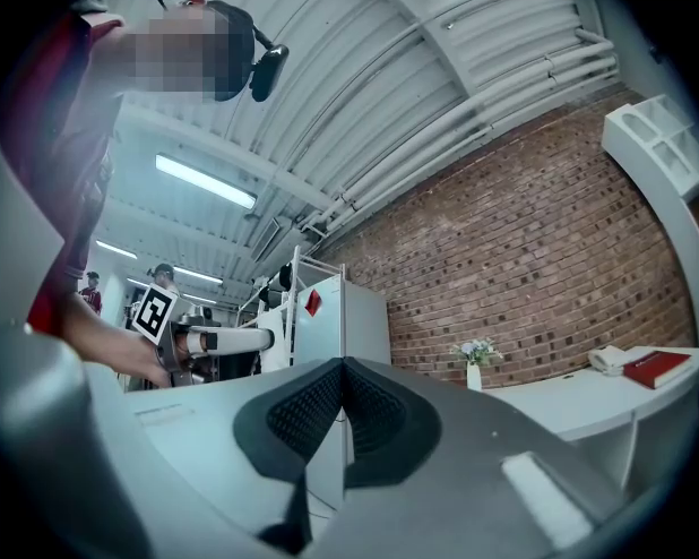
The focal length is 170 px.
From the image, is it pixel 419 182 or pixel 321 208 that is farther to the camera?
pixel 321 208

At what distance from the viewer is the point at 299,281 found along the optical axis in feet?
4.929

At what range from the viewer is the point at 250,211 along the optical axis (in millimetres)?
1832

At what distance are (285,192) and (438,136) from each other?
187.5 cm

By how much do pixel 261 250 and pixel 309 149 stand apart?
1808 mm

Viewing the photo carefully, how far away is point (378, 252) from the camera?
174.0 centimetres

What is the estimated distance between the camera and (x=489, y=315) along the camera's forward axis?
0.888 meters

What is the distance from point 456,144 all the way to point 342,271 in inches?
66.97

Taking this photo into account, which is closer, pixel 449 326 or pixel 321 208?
pixel 449 326

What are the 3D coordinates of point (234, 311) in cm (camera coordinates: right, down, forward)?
(-405.4, 115.5, 534.0)

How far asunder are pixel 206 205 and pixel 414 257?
3.012 metres

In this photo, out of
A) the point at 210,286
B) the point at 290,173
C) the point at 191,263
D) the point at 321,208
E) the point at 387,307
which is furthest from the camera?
the point at 210,286

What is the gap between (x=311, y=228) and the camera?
221.1 cm

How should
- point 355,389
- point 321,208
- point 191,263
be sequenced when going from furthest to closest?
point 191,263
point 321,208
point 355,389

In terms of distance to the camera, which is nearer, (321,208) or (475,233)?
(475,233)

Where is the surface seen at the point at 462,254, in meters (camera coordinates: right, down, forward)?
(0.813, -0.182, 1.110)

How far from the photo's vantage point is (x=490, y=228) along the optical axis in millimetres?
984

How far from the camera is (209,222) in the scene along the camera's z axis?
7.874ft

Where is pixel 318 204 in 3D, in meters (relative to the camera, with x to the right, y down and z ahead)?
(-0.386, -0.940, 2.016)

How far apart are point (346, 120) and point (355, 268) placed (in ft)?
5.058

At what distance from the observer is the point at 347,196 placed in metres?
1.660

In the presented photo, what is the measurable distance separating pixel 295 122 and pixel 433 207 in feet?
5.048

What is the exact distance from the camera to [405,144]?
1.171 m
